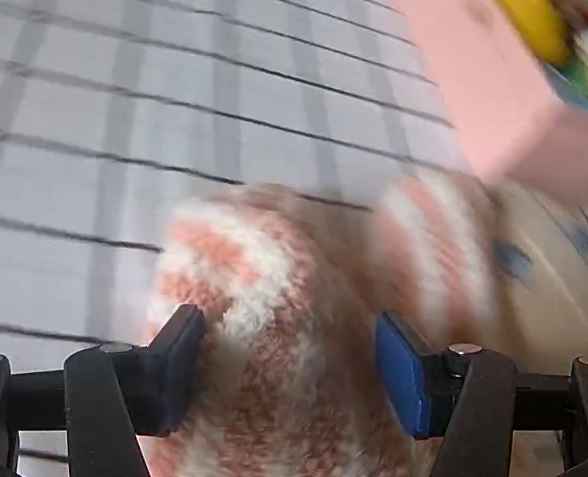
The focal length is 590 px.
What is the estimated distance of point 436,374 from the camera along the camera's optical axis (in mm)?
112

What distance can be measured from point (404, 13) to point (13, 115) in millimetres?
282

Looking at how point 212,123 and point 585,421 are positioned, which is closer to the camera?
point 585,421

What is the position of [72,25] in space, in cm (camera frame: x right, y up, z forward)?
(-10.4, 9.9, 25.3)

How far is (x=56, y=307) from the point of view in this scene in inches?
7.07

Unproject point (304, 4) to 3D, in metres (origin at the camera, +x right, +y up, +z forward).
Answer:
(0.007, 0.144, 0.347)

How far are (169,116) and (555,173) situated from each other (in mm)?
203

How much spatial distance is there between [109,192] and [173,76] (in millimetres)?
77

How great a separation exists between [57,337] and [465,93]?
256mm

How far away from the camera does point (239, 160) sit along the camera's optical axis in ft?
0.821

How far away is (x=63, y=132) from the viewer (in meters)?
0.219

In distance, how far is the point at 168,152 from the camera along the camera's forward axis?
0.236 meters

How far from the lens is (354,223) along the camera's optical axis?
25.8 centimetres

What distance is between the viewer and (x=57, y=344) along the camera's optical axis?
0.566 feet

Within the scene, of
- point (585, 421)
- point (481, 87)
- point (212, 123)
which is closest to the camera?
point (585, 421)

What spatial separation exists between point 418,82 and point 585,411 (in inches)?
11.76

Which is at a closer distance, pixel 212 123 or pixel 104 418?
pixel 104 418

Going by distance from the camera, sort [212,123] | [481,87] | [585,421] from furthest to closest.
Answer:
[481,87], [212,123], [585,421]

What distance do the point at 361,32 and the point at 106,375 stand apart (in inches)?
12.29

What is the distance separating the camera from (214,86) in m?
0.271

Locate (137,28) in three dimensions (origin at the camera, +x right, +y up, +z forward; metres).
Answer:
(-0.077, 0.102, 0.271)

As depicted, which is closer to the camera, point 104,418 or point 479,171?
point 104,418

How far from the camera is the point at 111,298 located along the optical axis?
7.49 inches
